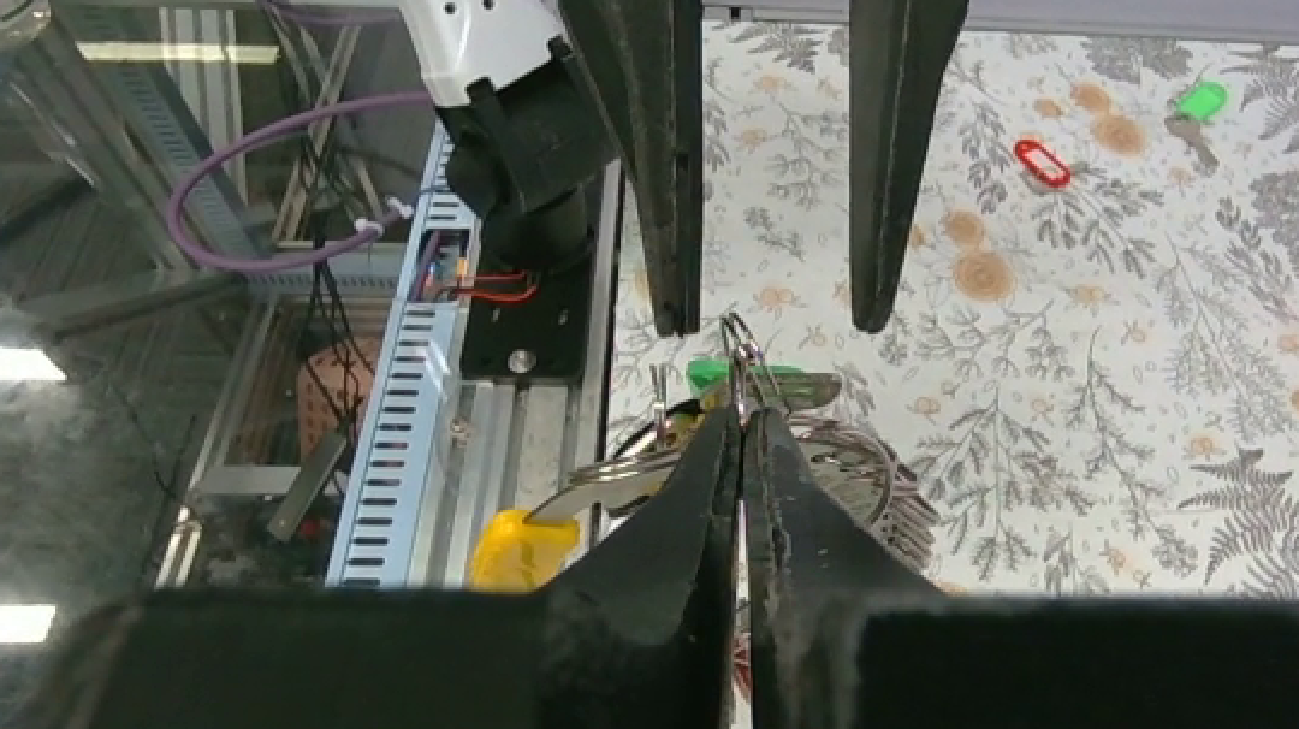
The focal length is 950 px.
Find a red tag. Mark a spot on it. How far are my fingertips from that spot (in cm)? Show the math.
Where the fingertips would meet: pixel (747, 427), depth ≈ 14.9 cm
Red tag: pixel (1040, 159), depth ≈ 66.7 cm
Forward = object depth − fingertip depth = 66.7 − 14.9 = 51.8 cm
Right of the fingertips ≈ 20.5 cm
Down from the fingertips ≈ -12.4 cm
Total distance = √(forward² + right² + down²) = √(51.8² + 20.5² + (-12.4)²) = 57.1 cm
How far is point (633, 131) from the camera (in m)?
0.141
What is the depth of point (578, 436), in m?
0.524
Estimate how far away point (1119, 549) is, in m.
0.506
